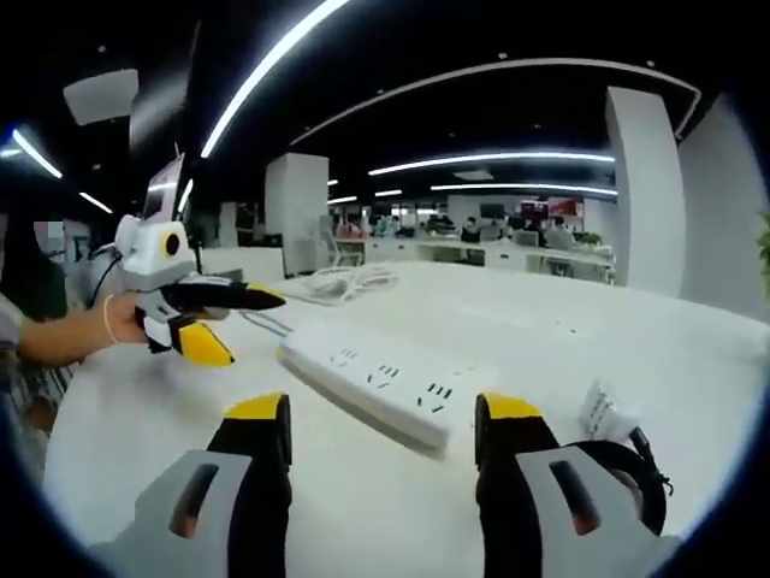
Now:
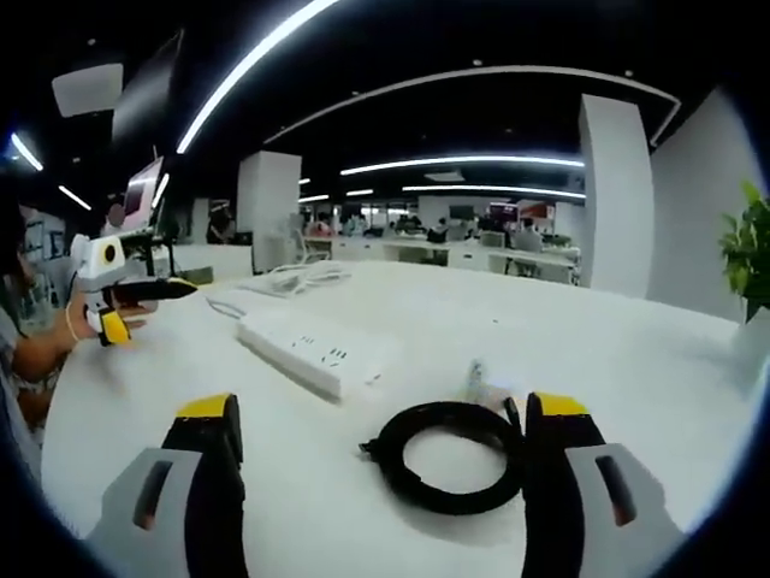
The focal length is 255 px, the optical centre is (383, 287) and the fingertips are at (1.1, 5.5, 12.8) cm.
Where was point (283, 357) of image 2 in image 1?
[354, 393]
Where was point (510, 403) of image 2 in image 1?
[638, 434]
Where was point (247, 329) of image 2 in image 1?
[298, 352]
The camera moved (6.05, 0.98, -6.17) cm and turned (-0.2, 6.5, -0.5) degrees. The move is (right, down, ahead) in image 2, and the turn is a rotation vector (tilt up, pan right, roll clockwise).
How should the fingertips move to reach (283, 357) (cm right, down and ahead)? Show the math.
Same point in image 1: (354, 393)
Lens distortion: too large to triangulate
Depth by eye ≈ 24.2 cm
Right of the camera ≈ -10.3 cm
Down from the camera ≈ 7.2 cm
From the fingertips = (right, down, depth) - fingertips = (-10.3, 7.2, 24.2) - (1.1, 5.5, 12.8) = (-11.4, 1.7, 11.4) cm
If I closed now, would that point be between the fingertips? no
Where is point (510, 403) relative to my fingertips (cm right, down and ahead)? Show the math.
Same point in image 1: (638, 434)
Lens distortion: too large to triangulate
Depth by eye ≈ 15.7 cm
Right of the camera ≈ 9.4 cm
Down from the camera ≈ 8.6 cm
From the fingertips = (right, down, depth) - fingertips = (9.4, 8.6, 15.7) - (1.1, 5.5, 12.8) = (8.3, 3.1, 2.9) cm
If I closed now, would that point be between the fingertips? no
